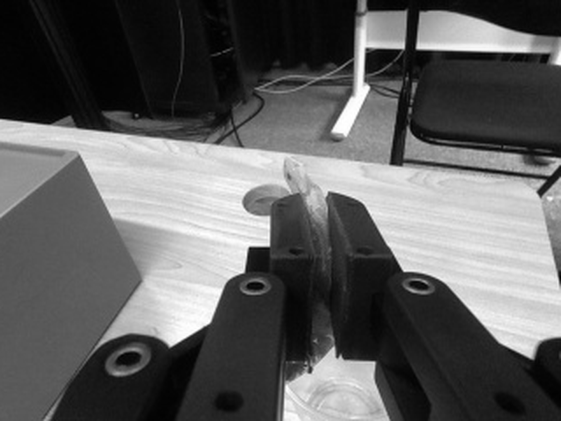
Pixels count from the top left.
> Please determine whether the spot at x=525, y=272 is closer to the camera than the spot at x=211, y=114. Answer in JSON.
{"estimate": true}
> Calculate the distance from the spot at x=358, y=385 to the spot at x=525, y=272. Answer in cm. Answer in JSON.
{"estimate_cm": 16.5}
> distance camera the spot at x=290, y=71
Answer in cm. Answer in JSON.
{"estimate_cm": 214.7}
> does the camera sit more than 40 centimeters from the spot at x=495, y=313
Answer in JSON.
{"estimate": false}
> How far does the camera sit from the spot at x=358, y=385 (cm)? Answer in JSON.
{"estimate_cm": 23.0}
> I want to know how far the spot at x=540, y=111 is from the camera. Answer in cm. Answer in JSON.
{"estimate_cm": 78.2}
